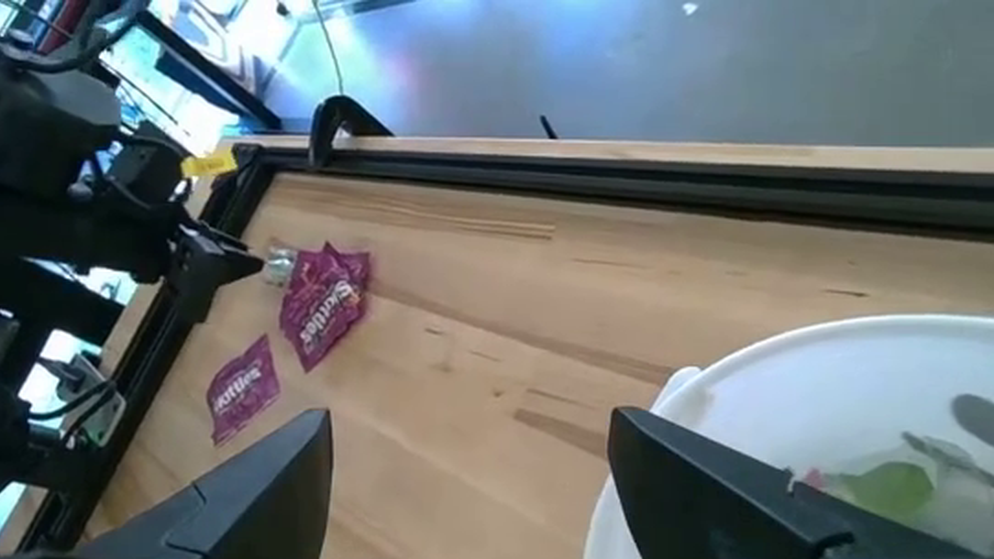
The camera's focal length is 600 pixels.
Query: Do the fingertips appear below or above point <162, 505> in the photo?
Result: Above.
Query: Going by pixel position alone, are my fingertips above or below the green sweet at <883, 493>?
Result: Above.
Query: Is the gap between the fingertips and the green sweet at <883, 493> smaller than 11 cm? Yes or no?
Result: No.
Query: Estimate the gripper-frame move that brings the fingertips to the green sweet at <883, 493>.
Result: Right 14.2 cm, then down 6.4 cm, then forward 6.9 cm.
